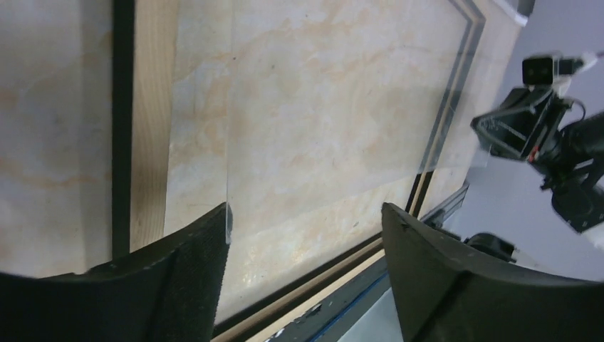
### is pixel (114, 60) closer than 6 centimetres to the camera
nope

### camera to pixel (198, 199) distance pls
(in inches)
7 inches.

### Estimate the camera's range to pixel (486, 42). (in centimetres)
Looks like 50 centimetres.

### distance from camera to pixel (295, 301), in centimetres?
About 29 centimetres from the camera.

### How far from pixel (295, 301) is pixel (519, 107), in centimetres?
Estimated: 37 centimetres.

